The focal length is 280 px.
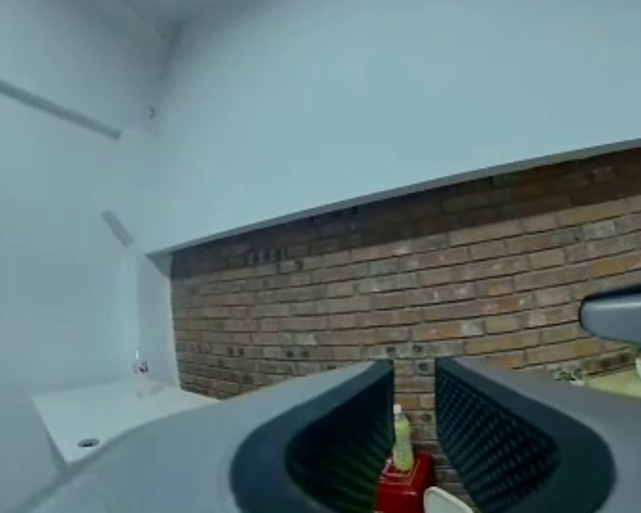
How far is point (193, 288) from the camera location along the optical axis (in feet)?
5.11

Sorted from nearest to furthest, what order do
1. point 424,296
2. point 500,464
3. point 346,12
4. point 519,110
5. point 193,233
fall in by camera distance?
point 500,464
point 519,110
point 424,296
point 346,12
point 193,233

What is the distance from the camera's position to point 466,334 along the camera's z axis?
2.646 feet

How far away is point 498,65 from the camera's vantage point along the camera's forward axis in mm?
640

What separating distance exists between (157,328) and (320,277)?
1.10m

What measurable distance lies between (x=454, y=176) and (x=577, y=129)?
0.39 m

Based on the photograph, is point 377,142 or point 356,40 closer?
point 377,142

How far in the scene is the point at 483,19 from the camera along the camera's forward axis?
2.164 feet

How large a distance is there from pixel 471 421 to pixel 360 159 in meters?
0.89

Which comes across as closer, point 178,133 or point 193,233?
point 193,233

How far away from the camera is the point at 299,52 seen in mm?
1082

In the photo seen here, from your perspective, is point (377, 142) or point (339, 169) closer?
point (377, 142)

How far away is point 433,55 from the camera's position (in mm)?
757

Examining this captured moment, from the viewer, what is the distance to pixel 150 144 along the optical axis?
170.8 centimetres

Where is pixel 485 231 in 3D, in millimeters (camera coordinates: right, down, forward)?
(509, -71, 787)

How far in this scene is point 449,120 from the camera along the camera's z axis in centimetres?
72.7

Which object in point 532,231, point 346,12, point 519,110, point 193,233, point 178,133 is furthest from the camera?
point 178,133

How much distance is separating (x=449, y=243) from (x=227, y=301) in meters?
1.04

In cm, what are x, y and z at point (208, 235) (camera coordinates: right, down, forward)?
(-49.0, -8.5, 127.5)

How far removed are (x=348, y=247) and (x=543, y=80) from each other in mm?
864

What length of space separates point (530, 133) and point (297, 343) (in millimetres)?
1108

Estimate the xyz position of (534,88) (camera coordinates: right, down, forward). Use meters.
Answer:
(0.595, -0.493, 0.582)

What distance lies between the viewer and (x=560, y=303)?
64.7 cm
